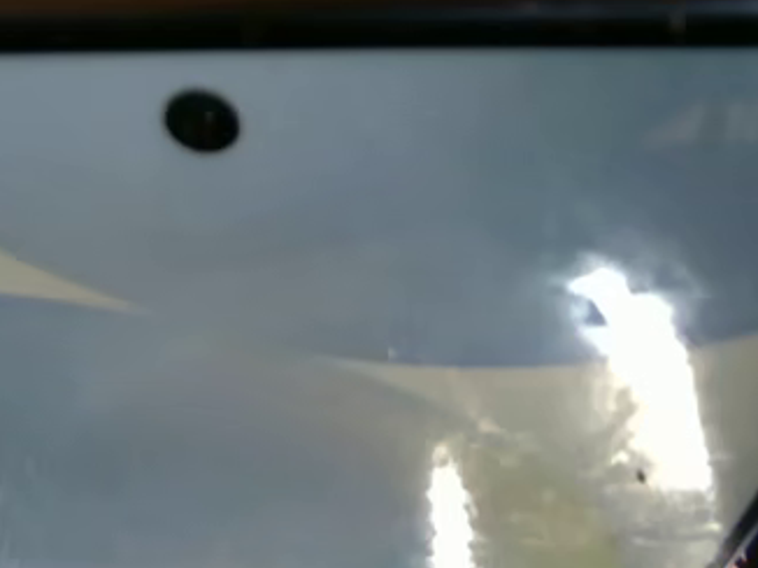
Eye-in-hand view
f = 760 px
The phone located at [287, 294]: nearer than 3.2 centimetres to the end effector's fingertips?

No.

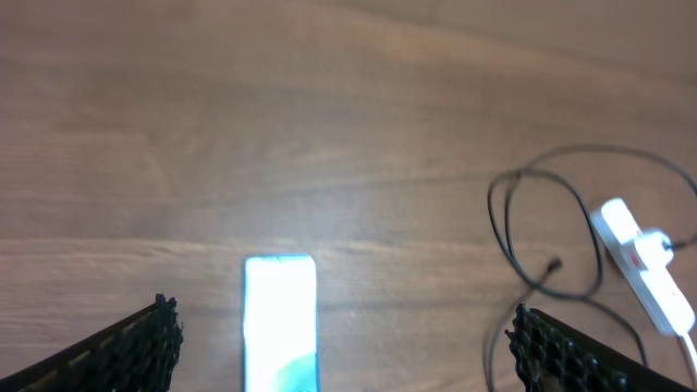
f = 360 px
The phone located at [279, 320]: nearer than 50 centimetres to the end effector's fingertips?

Yes.

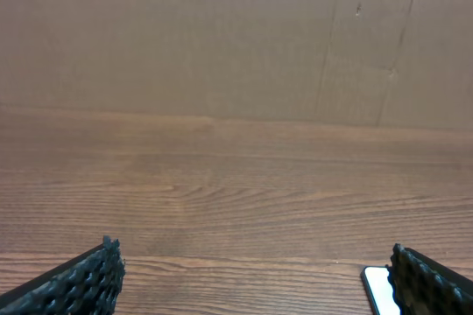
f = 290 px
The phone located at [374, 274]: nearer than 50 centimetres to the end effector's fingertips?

Yes.

